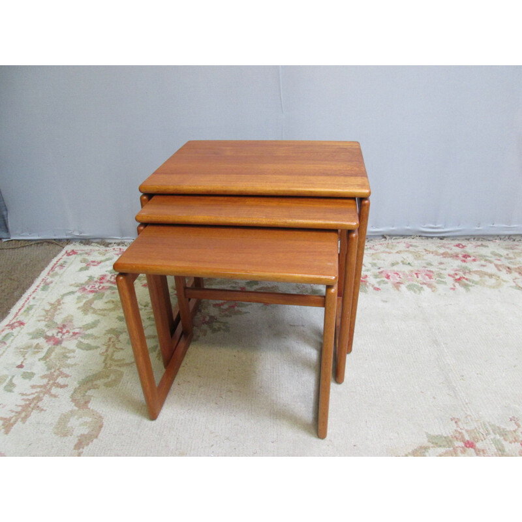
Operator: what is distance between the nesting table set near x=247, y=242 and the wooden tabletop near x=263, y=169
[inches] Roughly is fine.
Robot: ~10 inches
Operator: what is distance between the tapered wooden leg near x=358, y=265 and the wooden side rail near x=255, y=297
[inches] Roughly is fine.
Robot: ~10 inches
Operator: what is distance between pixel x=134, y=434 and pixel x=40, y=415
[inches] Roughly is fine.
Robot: ~9 inches
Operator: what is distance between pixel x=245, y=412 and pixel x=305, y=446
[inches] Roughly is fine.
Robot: ~6 inches
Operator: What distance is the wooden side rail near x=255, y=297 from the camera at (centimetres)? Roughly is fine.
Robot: ~129 centimetres
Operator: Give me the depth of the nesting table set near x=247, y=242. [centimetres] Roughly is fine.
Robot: ~112 centimetres
